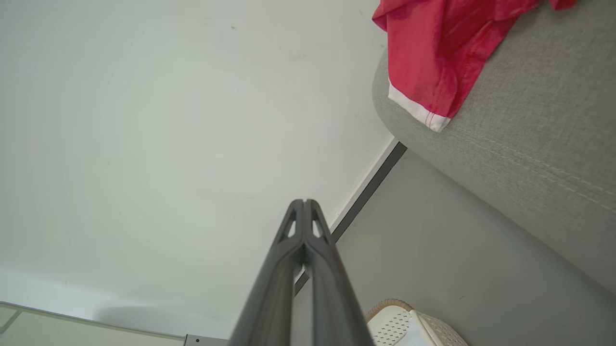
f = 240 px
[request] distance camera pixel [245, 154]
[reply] Somewhere near 26.8 in.
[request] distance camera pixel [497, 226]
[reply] Somewhere near 17.8 in.
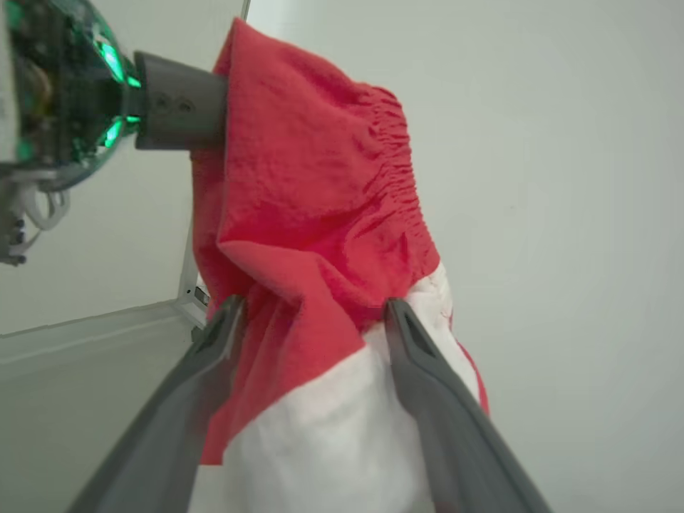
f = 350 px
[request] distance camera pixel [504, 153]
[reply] Somewhere near 24.5 in.
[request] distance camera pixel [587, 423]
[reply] Somewhere near 22.1 in.
